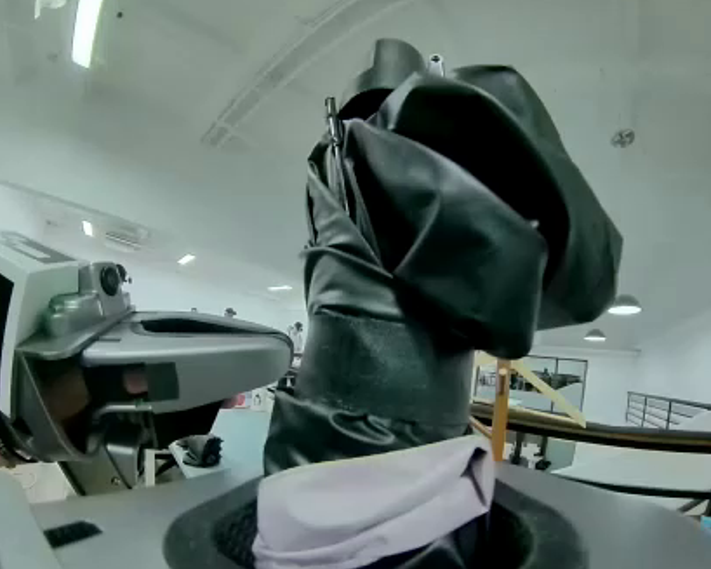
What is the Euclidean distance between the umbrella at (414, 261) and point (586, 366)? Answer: Roughly 853.9 centimetres.
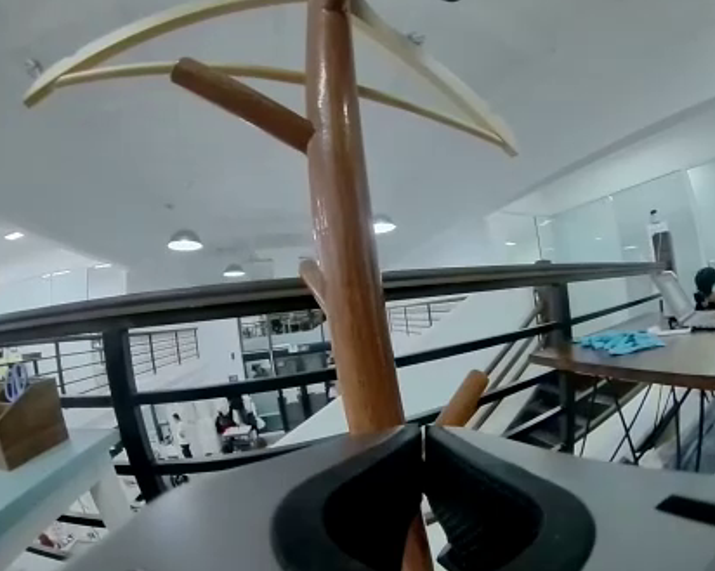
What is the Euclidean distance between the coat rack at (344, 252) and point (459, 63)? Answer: Roughly 338.5 centimetres.
